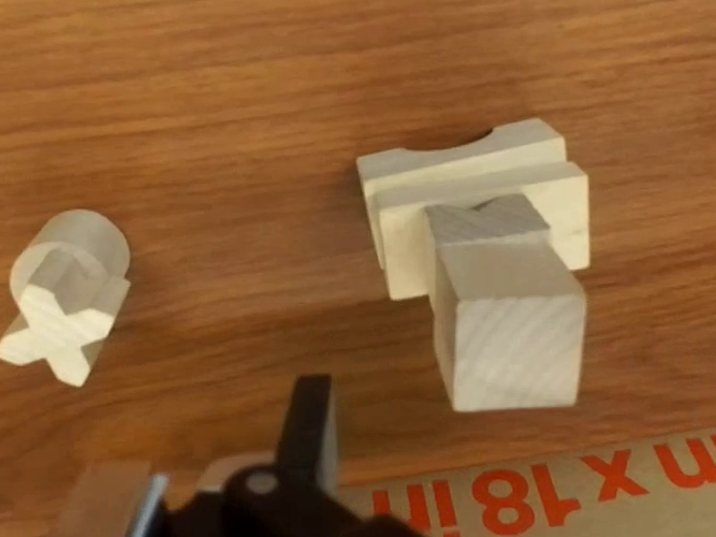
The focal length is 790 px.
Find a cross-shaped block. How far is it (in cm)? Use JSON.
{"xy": [53, 329], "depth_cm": 20.8}
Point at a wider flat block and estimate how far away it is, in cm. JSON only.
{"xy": [405, 254], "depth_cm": 22.1}
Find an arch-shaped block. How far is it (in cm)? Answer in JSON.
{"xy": [471, 164], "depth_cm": 22.7}
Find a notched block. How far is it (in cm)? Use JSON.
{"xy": [471, 227], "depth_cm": 19.8}
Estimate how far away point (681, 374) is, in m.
0.305
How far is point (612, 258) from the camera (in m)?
0.280
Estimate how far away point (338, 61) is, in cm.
24.0
